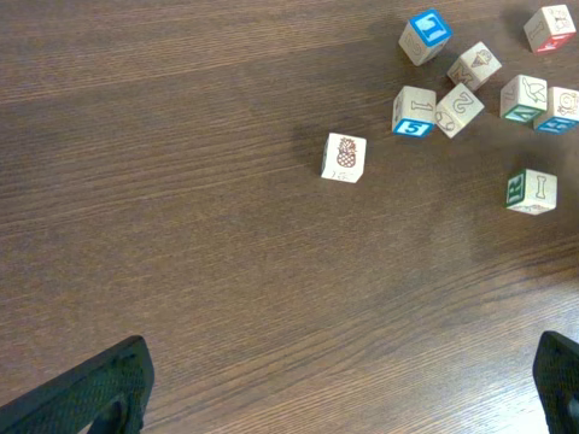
TCP lateral offset to the red-faced cube at pixel (550, 28) = right: 19.8 cm
Own-frame vertical gripper shift toward the red-faced cube at pixel (550, 28) = up
the pale cube at pixel (531, 192) lateral offset relative to the gripper = right: 16.0 cm
the pineapple-printed cube at pixel (346, 146) sideways distance from gripper = right: 0.1 cm
axial distance tip to the red-faced cube at pixel (550, 28) = 34.9 cm
